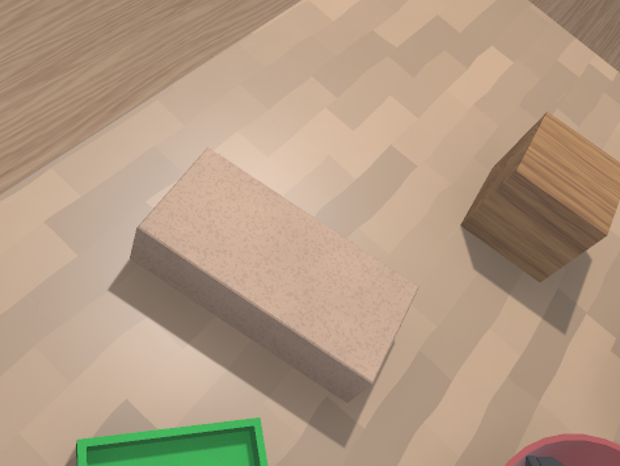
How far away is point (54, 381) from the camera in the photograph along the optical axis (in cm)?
30.1

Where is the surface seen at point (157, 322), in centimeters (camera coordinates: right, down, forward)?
(-7.6, 4.4, 33.1)

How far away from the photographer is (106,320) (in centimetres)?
32.3

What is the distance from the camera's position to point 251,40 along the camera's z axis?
1.476ft

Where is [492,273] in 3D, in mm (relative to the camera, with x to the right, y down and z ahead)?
(114, 25, 419)

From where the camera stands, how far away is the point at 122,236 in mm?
347

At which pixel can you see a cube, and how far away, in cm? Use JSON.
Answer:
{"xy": [547, 198], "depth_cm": 38.1}

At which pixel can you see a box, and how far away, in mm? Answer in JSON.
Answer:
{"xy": [275, 275], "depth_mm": 327}

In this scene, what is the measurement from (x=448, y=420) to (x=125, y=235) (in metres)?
0.198

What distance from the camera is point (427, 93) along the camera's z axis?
48.2 centimetres

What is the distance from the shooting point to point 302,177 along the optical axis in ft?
1.332

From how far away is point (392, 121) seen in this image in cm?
45.6

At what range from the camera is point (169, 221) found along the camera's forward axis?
32.2cm
